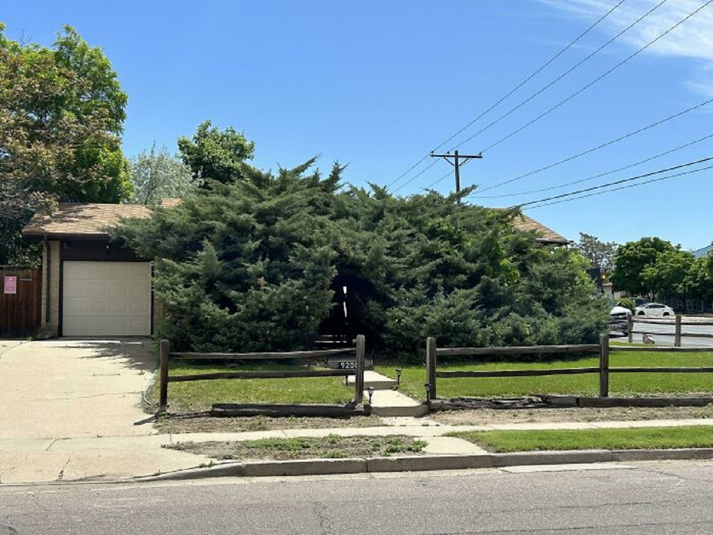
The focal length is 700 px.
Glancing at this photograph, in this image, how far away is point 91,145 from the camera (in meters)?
28.2

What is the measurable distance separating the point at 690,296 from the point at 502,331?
5776 centimetres

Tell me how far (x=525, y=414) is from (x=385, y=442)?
3374mm

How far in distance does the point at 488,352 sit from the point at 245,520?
6798 mm

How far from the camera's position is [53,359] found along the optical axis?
53.4 feet

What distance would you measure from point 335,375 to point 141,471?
4.20 meters

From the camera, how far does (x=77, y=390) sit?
504 inches

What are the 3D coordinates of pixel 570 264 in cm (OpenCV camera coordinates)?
(648, -8, 2131)

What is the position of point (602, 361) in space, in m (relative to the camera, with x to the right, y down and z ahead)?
(4.31, 1.64, 12.37)

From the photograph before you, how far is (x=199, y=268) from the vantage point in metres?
16.8

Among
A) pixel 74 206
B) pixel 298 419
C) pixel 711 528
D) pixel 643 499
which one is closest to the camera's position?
pixel 711 528

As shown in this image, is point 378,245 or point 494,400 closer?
point 494,400

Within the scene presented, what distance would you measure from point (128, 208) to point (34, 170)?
3300 mm

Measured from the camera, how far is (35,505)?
6523mm

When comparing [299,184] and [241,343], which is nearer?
[241,343]

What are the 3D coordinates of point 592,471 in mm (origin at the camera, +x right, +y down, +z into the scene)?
(2768, 2392, 8258)

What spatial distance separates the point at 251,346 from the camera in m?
16.3

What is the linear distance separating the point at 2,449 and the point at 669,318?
1841 inches

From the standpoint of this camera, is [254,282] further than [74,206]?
No

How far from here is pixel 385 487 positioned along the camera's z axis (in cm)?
745

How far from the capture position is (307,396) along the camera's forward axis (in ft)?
40.1

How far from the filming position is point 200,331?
1655 cm

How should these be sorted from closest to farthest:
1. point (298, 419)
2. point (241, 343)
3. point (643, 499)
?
point (643, 499), point (298, 419), point (241, 343)
